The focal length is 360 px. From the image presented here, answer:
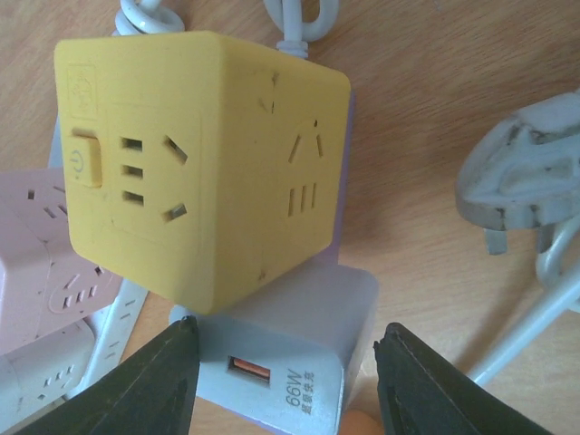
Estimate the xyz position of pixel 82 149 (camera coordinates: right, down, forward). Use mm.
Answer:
(-50, -16, 87)

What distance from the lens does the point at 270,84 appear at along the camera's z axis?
7.6cm

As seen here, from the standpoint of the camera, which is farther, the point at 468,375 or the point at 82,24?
the point at 82,24

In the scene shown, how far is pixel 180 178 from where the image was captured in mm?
74

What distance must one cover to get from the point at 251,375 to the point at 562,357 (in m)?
0.12

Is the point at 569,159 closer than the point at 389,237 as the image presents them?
Yes

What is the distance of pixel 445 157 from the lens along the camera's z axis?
0.439ft

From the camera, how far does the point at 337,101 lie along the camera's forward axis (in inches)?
4.13

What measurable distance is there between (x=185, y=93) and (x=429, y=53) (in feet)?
0.33

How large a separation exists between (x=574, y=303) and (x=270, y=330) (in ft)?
0.34

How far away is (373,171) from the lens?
0.15 meters

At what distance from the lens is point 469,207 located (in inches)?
4.26

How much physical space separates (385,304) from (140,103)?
0.13 meters

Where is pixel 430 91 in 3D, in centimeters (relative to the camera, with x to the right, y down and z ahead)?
(5.3, -4.6, 13.1)

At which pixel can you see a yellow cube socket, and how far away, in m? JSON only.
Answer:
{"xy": [199, 163], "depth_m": 0.070}

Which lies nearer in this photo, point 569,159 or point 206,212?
point 206,212

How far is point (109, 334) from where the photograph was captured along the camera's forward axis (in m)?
0.22

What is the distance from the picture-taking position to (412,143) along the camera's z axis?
138 mm
